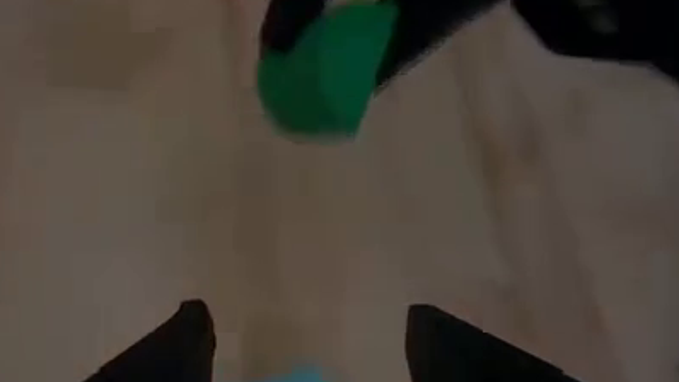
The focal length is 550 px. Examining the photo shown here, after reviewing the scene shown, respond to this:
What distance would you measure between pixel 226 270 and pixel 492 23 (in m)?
0.250

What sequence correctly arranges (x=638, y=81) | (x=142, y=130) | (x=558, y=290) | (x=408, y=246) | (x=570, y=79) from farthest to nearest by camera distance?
1. (x=638, y=81)
2. (x=570, y=79)
3. (x=558, y=290)
4. (x=408, y=246)
5. (x=142, y=130)

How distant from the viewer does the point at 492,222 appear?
0.933 feet

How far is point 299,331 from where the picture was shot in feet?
0.697

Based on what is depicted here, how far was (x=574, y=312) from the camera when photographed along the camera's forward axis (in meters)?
0.278

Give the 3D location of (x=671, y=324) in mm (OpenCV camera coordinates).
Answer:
(170, 70, 303)

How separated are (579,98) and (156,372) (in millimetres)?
354

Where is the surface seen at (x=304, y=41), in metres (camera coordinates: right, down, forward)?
(-0.009, -0.037, 0.142)

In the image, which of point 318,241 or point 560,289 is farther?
point 560,289

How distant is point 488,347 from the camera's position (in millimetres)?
86

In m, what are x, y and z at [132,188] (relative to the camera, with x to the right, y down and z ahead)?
(-0.082, -0.001, 0.212)

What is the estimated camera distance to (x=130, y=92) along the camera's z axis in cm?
23.3

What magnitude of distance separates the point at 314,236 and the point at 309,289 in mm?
24

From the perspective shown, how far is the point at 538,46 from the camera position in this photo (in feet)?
1.235

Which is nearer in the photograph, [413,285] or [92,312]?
[92,312]

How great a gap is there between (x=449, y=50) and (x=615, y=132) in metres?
0.118

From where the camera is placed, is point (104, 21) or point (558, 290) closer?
point (104, 21)

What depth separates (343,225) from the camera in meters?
0.246

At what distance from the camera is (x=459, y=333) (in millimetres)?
91

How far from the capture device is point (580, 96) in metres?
0.370

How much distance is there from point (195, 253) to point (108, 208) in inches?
1.48

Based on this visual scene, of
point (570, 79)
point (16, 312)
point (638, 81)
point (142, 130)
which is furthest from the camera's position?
point (638, 81)

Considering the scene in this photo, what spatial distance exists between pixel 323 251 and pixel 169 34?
12.5 cm
